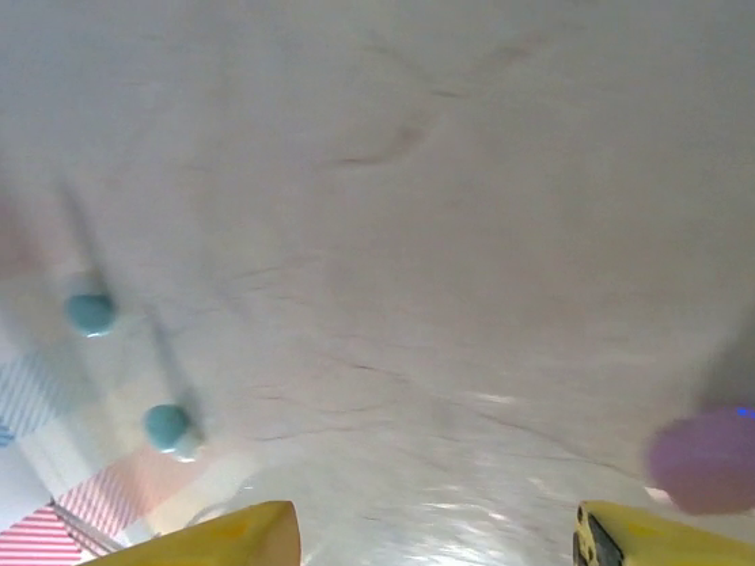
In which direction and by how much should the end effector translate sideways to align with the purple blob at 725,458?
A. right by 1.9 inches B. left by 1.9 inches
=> A
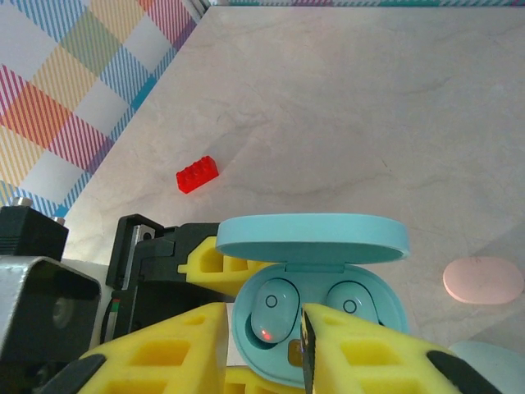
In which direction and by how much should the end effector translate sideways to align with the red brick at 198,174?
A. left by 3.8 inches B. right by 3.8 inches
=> A
